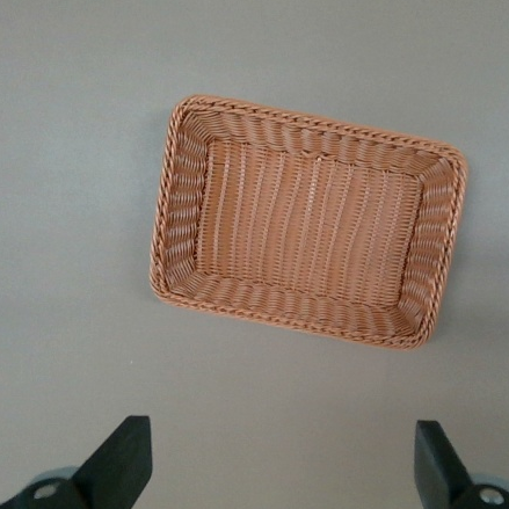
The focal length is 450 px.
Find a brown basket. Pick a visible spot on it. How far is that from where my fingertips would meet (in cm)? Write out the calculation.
Where the fingertips would meet: pixel (283, 445), depth ≈ 16.4 cm
Brown basket: pixel (306, 223), depth ≈ 58.1 cm
Forward = object depth − fingertip depth = 58.1 − 16.4 = 41.7 cm
Right of the fingertips ≈ 0.3 cm
Down from the fingertips ≈ -12.9 cm
Total distance = √(forward² + right² + down²) = √(41.7² + 0.3² + (-12.9)²) = 43.7 cm
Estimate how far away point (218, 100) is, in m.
0.51
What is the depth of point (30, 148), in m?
0.58
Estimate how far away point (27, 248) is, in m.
0.60
